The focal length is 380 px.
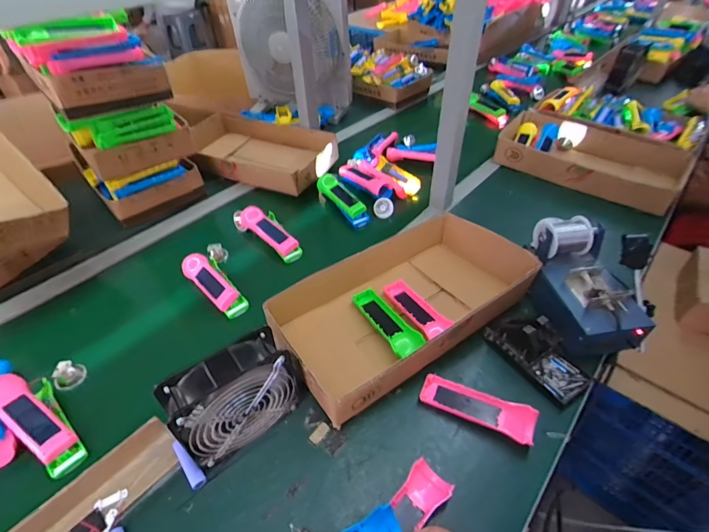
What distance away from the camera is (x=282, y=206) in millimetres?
1020

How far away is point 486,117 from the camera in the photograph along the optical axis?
4.176 ft

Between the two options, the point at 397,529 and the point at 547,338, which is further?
the point at 547,338

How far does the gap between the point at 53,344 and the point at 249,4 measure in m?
1.04

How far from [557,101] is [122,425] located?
4.859 ft

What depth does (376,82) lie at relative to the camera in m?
1.36

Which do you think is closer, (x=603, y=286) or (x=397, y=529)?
(x=397, y=529)

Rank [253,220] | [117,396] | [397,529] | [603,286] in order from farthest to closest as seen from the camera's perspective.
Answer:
[117,396] → [253,220] → [603,286] → [397,529]

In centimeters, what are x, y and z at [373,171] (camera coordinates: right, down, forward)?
(4.8, -24.4, 97.8)

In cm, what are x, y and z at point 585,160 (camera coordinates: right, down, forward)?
(61.8, -28.3, 101.1)

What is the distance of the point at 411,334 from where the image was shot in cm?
60.2

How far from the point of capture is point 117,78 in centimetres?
72.7

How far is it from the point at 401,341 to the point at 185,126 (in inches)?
26.81

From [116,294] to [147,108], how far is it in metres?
0.47

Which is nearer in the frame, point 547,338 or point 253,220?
point 547,338

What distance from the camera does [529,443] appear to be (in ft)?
1.60

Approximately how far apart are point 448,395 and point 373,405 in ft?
0.36

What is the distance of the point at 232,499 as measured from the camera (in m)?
0.47

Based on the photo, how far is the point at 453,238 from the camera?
761 mm

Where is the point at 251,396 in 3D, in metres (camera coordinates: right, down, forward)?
(-0.128, 0.161, 0.466)

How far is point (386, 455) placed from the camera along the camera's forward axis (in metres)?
0.51

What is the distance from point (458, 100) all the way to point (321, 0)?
66.8 cm

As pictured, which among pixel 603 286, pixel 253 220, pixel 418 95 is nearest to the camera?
pixel 603 286
